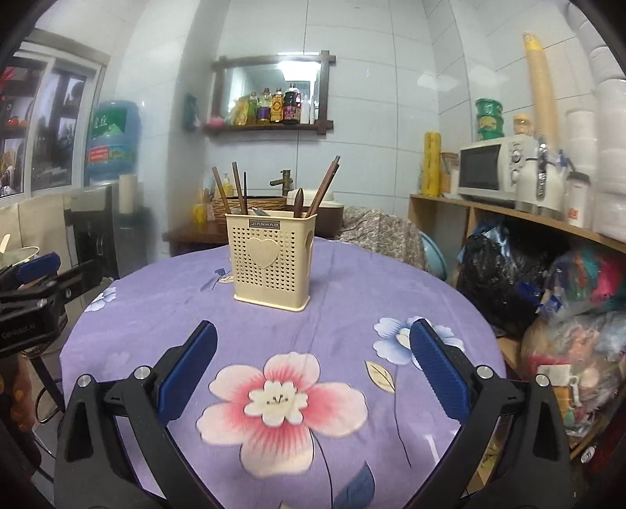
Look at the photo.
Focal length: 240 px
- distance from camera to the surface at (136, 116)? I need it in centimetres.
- Looks like 80.2 centimetres.
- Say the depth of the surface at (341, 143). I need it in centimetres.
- Depth: 129.5 centimetres.
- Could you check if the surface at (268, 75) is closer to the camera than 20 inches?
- no
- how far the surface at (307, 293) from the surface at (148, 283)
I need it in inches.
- Somewhere around 13.8 inches.
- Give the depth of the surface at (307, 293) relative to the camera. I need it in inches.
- Somewhere near 16.7 inches.
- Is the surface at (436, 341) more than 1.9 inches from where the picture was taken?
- yes
